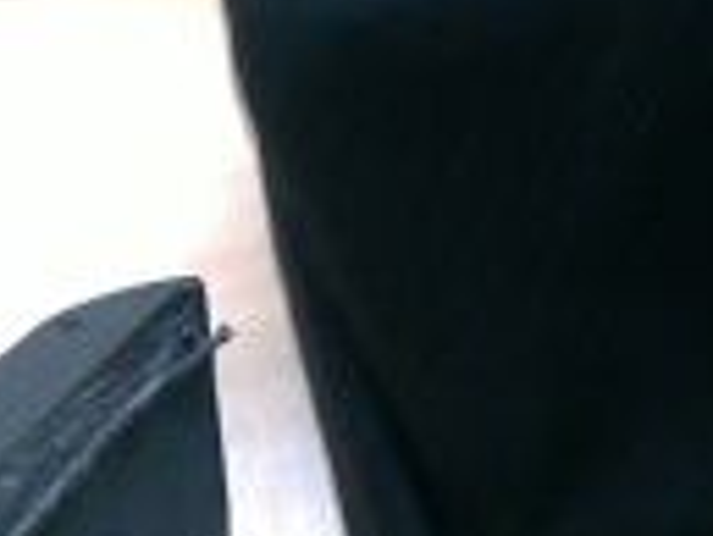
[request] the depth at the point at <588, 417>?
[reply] 10.9 cm.
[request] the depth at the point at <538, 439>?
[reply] 11.2 cm.
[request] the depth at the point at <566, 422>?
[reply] 11.0 cm.
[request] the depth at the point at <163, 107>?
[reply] 19.7 cm.
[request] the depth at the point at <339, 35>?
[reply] 10.9 cm.
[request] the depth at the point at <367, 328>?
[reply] 12.3 cm.
